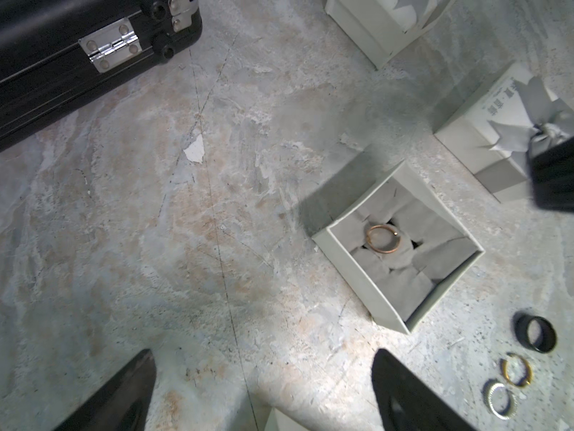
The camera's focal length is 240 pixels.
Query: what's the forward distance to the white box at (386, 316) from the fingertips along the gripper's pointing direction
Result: 0.043 metres.
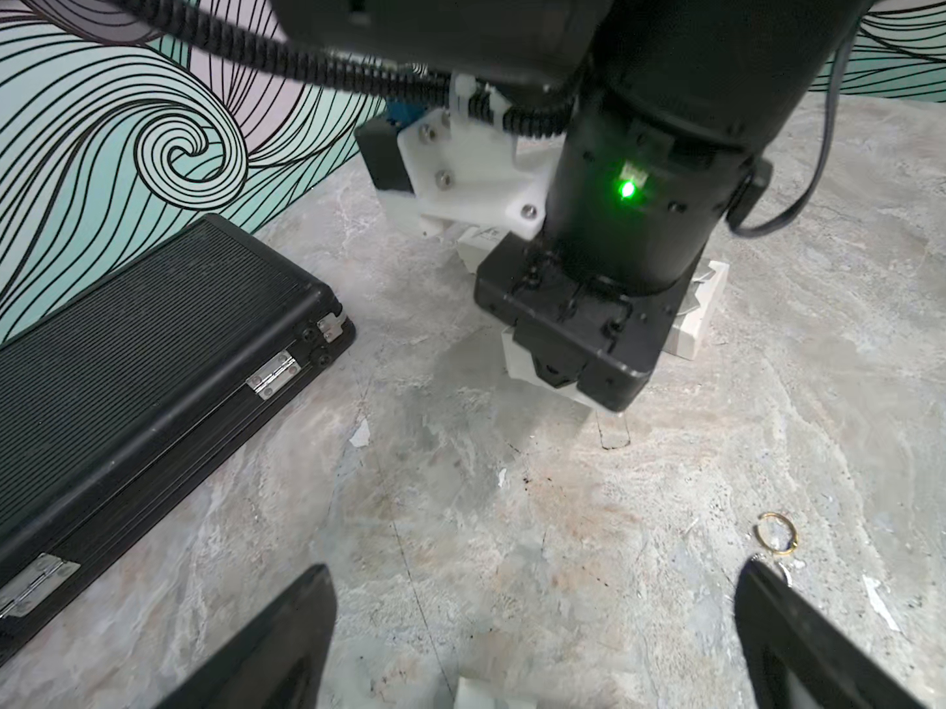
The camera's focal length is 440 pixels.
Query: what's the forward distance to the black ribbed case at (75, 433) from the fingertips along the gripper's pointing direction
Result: 0.158 metres.
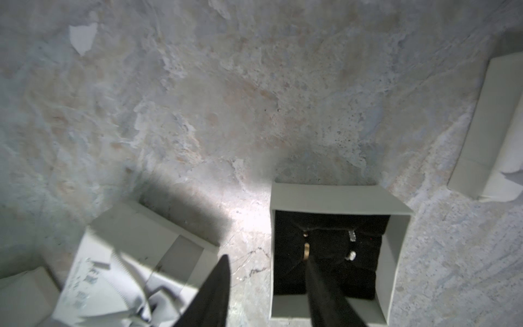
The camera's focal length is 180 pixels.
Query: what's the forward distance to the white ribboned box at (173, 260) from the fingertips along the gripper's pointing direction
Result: 0.011 metres.
